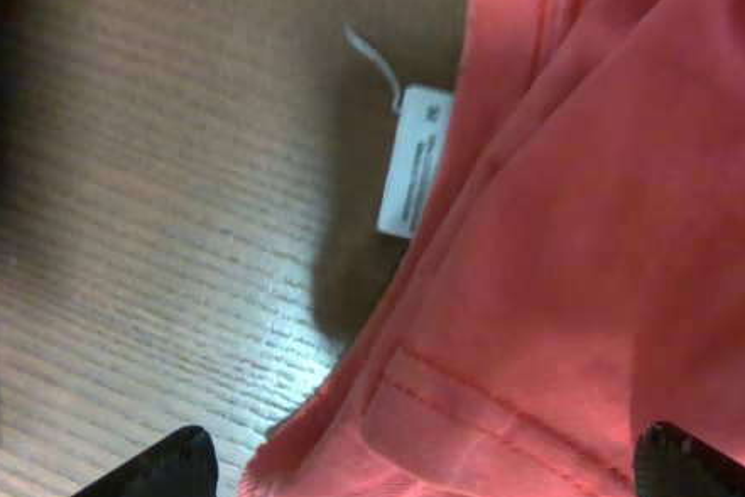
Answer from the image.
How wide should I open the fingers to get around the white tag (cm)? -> ~1.0 cm
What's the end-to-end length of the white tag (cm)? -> ~3.2 cm
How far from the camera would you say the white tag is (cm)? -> ~11.7 cm
